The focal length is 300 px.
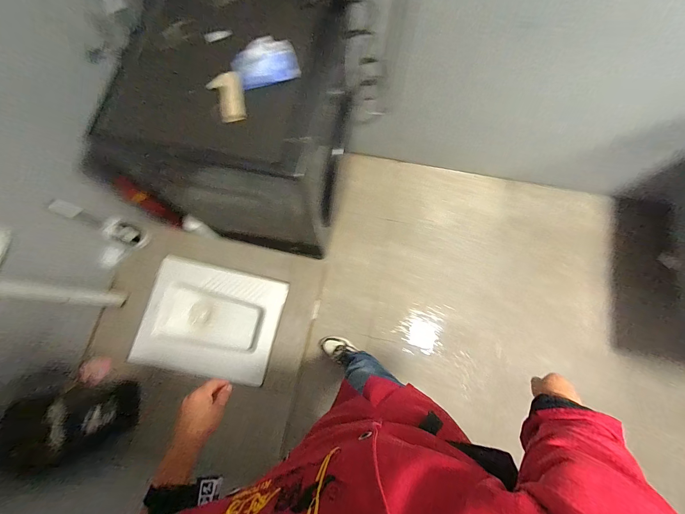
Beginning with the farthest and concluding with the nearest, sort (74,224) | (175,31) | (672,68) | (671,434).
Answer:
1. (671,434)
2. (672,68)
3. (74,224)
4. (175,31)

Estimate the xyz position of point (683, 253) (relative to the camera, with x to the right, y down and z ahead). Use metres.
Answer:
(1.473, -0.016, 1.272)

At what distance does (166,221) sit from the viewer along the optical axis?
134.0 cm

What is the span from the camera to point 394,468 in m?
0.221

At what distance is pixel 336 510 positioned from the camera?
20.6cm

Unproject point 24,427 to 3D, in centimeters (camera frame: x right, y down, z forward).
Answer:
(-103.8, 55.6, 96.6)

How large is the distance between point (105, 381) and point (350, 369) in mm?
1006

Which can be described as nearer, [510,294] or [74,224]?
[74,224]

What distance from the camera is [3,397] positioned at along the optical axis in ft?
3.061

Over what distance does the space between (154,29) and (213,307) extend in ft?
3.791

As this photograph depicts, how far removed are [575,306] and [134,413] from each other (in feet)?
6.612

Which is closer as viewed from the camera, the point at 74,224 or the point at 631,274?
the point at 74,224

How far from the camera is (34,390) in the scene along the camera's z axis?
100.7 centimetres

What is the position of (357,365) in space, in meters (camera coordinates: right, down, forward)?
(0.048, 0.339, 0.923)

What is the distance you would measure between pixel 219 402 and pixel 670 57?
6.532ft

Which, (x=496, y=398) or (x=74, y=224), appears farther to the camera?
(x=496, y=398)

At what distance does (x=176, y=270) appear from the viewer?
1.366 m

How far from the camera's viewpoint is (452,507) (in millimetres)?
185

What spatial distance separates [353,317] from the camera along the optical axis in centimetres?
144.9

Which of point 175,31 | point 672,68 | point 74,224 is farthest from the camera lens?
point 672,68

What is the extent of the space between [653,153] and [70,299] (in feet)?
8.368

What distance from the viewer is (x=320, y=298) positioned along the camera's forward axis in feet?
4.754

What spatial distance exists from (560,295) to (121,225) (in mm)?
2041
